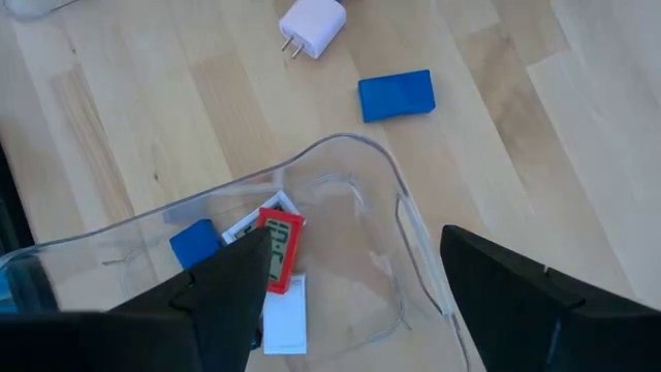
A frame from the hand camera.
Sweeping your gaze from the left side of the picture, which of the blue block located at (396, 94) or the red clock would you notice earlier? the red clock
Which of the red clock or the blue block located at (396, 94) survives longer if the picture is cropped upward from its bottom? the blue block
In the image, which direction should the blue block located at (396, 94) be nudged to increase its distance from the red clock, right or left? right
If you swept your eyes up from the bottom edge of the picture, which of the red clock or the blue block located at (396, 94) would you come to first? the red clock
